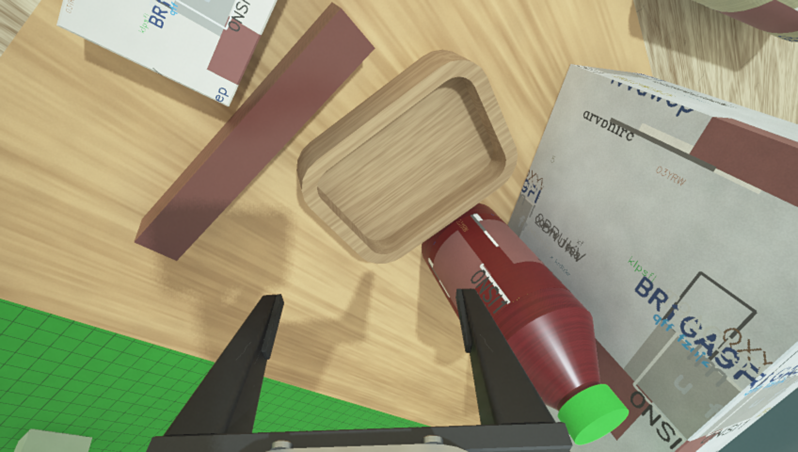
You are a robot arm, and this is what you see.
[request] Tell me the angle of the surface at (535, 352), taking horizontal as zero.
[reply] 56°
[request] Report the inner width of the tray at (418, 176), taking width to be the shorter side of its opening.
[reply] 77 millimetres
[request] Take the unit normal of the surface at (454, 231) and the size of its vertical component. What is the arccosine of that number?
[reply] 90°
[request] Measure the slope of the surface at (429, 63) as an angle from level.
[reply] 90°
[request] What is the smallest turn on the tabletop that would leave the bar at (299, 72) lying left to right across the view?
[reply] 41°
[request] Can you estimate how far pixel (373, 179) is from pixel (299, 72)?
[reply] 79 millimetres
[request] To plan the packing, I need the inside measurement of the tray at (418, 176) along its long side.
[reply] 103 millimetres
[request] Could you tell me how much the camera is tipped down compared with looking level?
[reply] 49°
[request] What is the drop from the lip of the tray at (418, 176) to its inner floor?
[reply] 16 millimetres
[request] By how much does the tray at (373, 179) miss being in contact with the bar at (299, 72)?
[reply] 16 millimetres
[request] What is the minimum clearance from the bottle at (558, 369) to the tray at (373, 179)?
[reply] 11 millimetres
